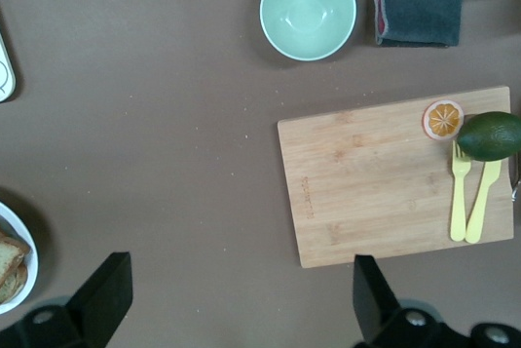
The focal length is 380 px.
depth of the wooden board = 55.6 cm
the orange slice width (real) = 5.6 cm
